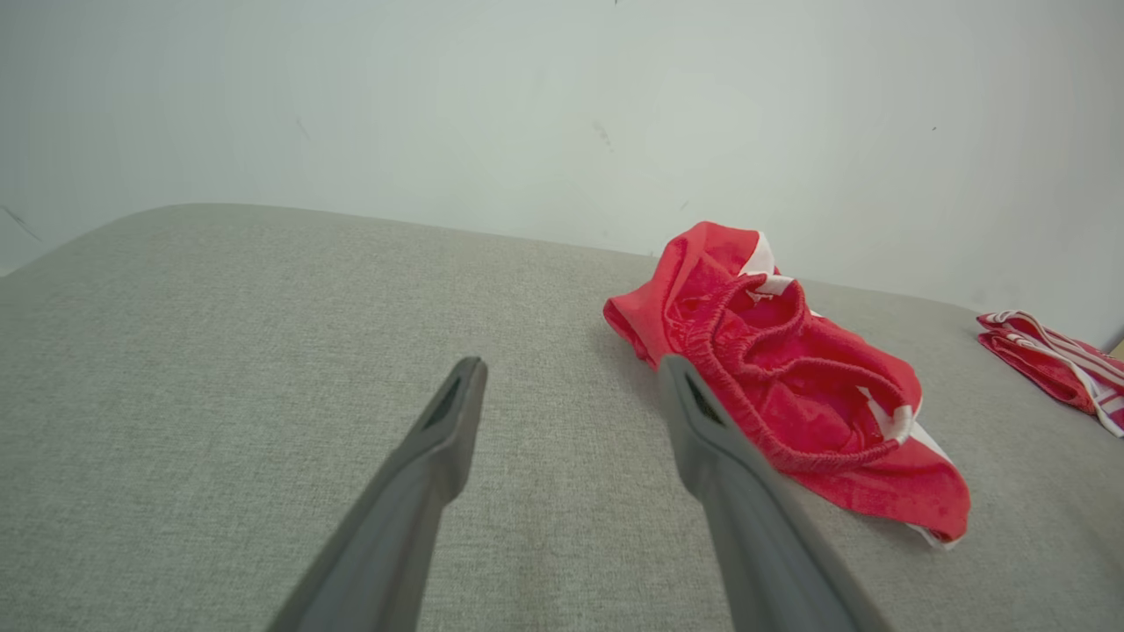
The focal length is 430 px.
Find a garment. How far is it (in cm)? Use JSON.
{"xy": [817, 393], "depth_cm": 23.1}
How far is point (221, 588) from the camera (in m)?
0.135
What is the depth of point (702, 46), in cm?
59.2
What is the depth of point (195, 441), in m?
0.176
